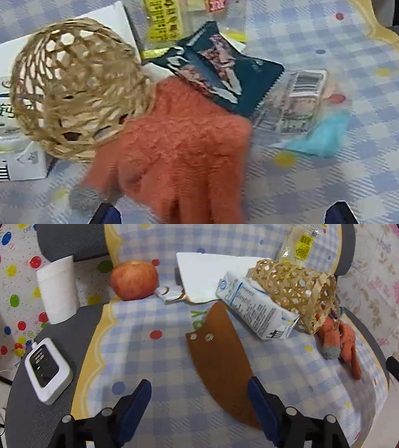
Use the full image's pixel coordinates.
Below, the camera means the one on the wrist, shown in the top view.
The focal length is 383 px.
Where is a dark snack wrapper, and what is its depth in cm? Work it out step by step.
Position in the image: (223, 71)
Edge pixels: (179, 40), (266, 96)
Size in the image = sqrt((266 - 179)^2 + (96 - 40)^2) = 103 px
Physical size ≈ 7.0 cm
Depth = focal length * physical size / size in the image = 383 * 7.0 / 103 = 26.0 cm
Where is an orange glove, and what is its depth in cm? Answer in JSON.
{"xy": [187, 164], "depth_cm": 19.7}
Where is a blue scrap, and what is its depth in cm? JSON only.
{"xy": [323, 139], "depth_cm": 24.9}
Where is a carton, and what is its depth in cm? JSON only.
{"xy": [0, 139], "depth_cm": 23.1}
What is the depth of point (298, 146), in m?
0.25
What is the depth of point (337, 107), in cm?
27.8
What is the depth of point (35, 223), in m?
0.22
